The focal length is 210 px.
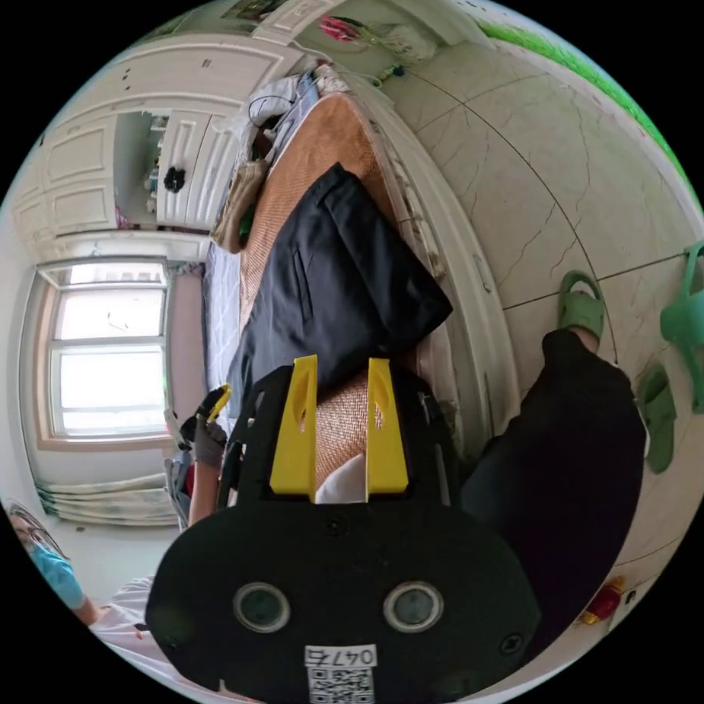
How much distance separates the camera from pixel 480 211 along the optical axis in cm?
50.8

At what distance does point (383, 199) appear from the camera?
18.0 centimetres

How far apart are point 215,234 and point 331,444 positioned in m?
0.85

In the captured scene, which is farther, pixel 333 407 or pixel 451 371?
pixel 333 407

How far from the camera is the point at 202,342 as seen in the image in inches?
68.78

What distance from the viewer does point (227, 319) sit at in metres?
0.85

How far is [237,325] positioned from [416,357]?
714 millimetres

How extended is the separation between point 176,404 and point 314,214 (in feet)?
7.18

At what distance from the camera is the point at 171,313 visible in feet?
5.19

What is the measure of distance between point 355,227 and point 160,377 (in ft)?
7.36

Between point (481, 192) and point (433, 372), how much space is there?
2.367 feet

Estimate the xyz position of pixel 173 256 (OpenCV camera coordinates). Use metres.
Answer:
(-1.549, -0.853, 1.351)

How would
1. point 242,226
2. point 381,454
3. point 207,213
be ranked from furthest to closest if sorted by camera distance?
point 207,213, point 242,226, point 381,454

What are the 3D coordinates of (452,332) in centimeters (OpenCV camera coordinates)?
(7.9, -1.6, 15.6)

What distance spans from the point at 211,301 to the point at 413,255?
1.73 m

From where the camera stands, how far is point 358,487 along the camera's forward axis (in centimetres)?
15.2

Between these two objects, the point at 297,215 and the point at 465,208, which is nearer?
the point at 297,215

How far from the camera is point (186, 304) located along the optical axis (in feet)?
5.50

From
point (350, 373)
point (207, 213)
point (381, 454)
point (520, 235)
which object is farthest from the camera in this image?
point (207, 213)

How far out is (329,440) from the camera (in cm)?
22.5

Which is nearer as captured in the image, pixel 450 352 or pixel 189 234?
pixel 450 352

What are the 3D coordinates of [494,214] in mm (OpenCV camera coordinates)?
(423, -415, 477)

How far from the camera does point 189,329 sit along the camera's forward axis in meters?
1.69
